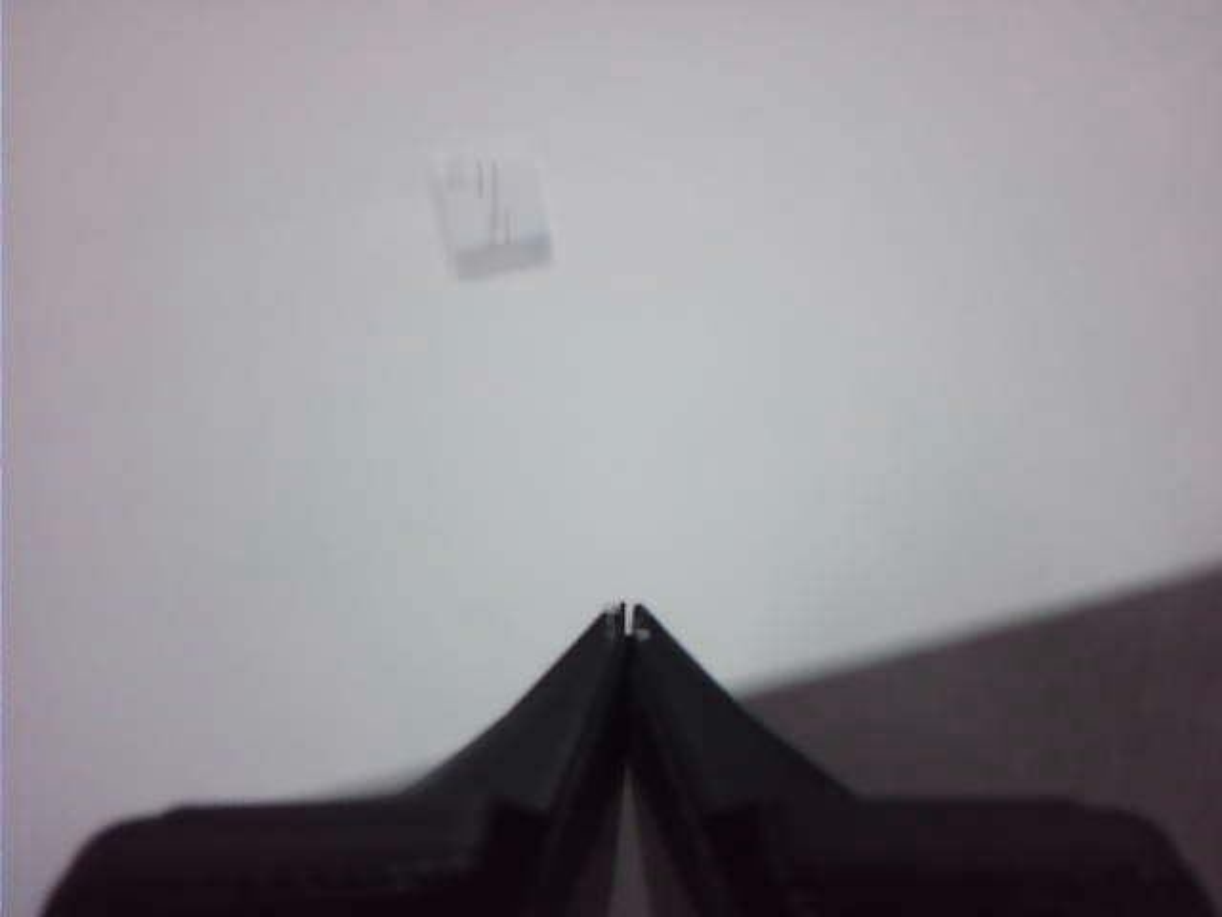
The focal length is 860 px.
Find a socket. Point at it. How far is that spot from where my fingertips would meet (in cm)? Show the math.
Where the fingertips would meet: pixel (624, 635), depth ≈ 13.3 cm
Socket: pixel (491, 213), depth ≈ 75.0 cm
Ahead = object depth − fingertip depth = 75.0 − 13.3 = 61.7 cm
Right of the fingertips ≈ -11.5 cm
Down from the fingertips ≈ -24.1 cm
Straight-line distance = √(ahead² + right² + down²) = √(61.7² + (-11.5)² + (-24.1)²) = 67.2 cm
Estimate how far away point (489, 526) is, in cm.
79.4
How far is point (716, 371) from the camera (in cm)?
81.3
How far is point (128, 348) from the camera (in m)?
0.718
